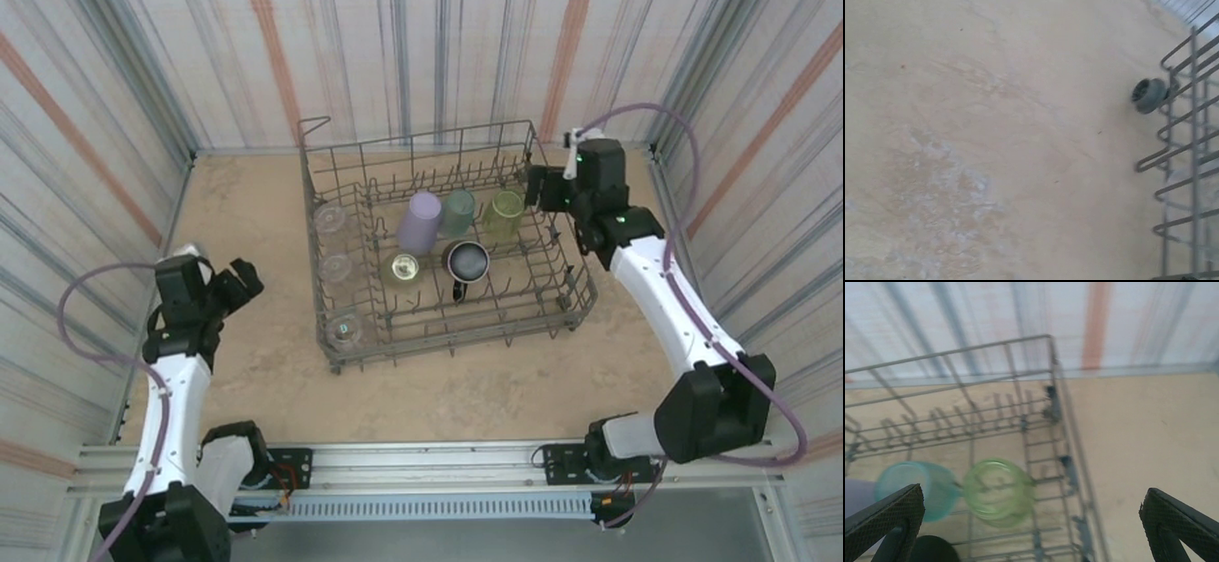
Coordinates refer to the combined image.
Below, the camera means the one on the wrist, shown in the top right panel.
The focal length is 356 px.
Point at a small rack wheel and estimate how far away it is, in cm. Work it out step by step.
Location: (1150, 94)
Opposite edges: (1145, 79), (1162, 105)
Size in pixels = sqrt((1162 - 1145)**2 + (105 - 79)**2) = 31 px
Real size ~ 3.1 cm
Depth = focal length * real size / size in pixels = 356 * 3.1 / 31 = 35.6 cm
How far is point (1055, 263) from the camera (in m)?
0.272
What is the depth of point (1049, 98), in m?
0.329
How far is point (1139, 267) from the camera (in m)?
0.300
